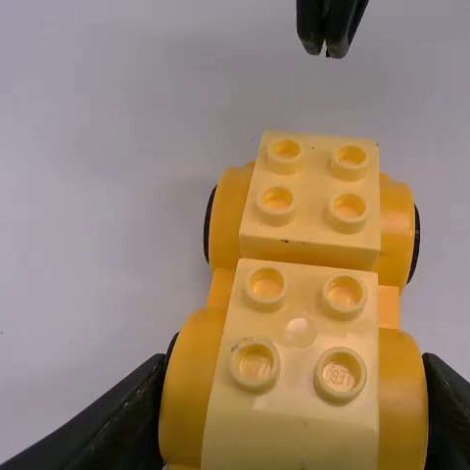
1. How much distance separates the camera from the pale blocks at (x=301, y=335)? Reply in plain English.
In this image, the depth of the pale blocks at (x=301, y=335) is roughly 7.6 cm.
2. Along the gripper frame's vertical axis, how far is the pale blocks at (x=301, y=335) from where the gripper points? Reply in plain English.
The gripper-frame vertical offset from the gripper line to the pale blocks at (x=301, y=335) comes out to 2.2 cm up.
